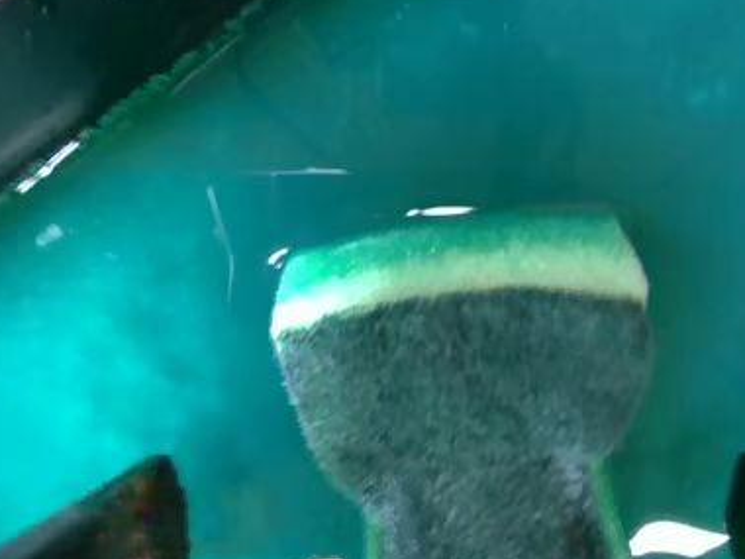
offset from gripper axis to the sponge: Right by 0.002 m, up by 0.027 m
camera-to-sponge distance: 0.083 m
